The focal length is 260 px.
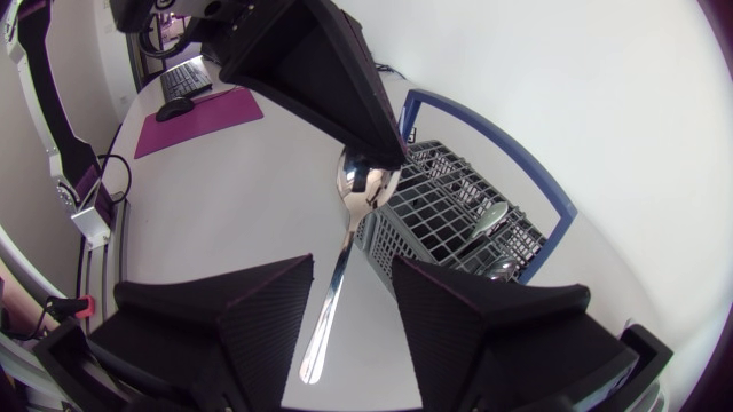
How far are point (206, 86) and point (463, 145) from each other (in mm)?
782

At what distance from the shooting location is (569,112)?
1.453ft

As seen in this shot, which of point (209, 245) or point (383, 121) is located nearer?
point (383, 121)

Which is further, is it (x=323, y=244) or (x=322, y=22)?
(x=323, y=244)

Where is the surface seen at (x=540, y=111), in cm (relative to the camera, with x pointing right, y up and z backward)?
(46.6, 20.6, -51.7)

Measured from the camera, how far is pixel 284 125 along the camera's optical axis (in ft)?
1.884

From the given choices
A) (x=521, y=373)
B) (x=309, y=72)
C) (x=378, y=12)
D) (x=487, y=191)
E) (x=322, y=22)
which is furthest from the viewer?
(x=378, y=12)

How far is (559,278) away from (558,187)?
11.96 inches

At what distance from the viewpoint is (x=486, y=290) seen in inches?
2.45

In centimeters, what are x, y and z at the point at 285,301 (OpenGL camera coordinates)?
(-2.7, -4.2, -9.2)

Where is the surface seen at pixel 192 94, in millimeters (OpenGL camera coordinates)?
(-515, 312, -665)

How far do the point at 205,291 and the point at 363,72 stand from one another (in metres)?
0.090

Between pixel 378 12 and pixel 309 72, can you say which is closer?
pixel 309 72

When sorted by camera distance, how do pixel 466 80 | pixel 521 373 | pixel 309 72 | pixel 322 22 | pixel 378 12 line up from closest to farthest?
pixel 521 373
pixel 322 22
pixel 309 72
pixel 466 80
pixel 378 12

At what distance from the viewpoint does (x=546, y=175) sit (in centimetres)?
16.5

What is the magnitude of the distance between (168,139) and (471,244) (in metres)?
0.651

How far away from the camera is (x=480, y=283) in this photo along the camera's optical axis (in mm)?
70

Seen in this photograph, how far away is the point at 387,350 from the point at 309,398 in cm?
10.5

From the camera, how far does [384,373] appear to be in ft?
0.778

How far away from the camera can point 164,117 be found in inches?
21.83

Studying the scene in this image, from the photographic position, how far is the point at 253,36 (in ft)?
0.246

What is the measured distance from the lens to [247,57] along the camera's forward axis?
81 millimetres

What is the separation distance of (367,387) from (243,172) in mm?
398
